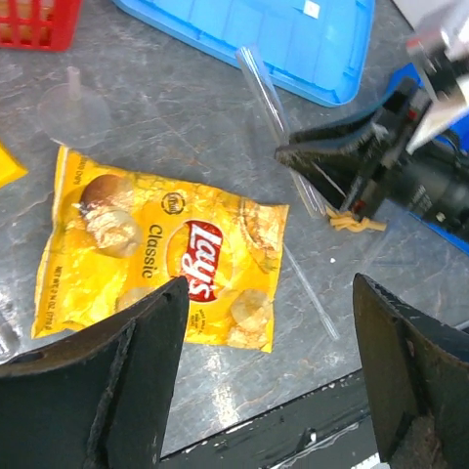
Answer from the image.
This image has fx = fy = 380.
To drag the red basket at x=35, y=24 toward the middle of the image, which side of it do you hold, left or right? right
Would cropping away the left half of the photo leave the part of the blue plastic compartment tray at x=313, y=56 in it? yes
If one sentence says the red basket at x=35, y=24 is not left of centre and another says the red basket at x=35, y=24 is not right of centre, which sentence is correct, the first or the second? the second
Would cropping away the right half of this picture keep the part of the blue plastic compartment tray at x=313, y=56 in view? no
